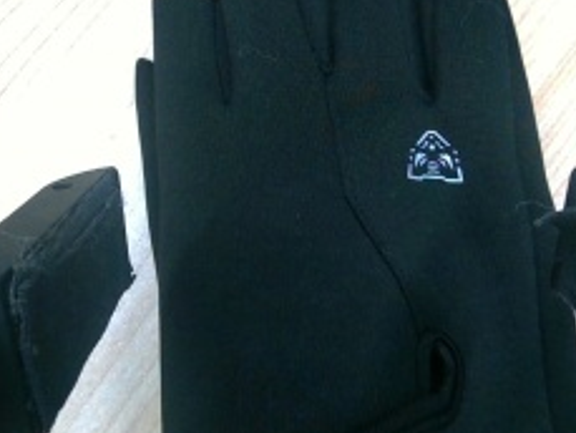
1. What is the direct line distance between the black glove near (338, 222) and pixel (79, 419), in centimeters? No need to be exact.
8 cm.
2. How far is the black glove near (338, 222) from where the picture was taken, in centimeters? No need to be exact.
12 cm.
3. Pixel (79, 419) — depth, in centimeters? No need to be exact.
14 cm.
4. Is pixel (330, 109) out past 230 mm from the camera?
No.
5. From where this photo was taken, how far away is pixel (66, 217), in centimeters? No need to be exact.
8 cm.
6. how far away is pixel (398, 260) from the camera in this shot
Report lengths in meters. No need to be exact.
0.12 m.
